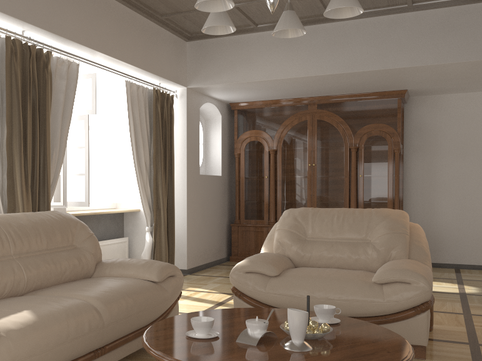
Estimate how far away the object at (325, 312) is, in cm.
271.9
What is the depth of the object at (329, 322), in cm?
272.3
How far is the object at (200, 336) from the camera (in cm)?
246.7
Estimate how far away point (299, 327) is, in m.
2.22
